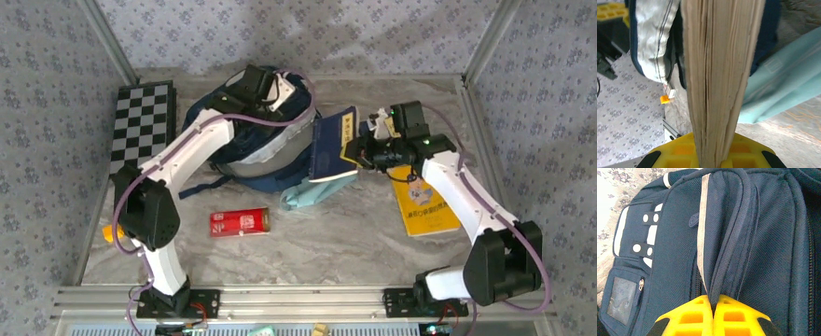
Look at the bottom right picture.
The estimated depth of point (748, 279) from the camera is 4.0 in.
Point (796, 315) is at a depth of 3.3 in.
Point (764, 244) sits 4.0 in from the camera.
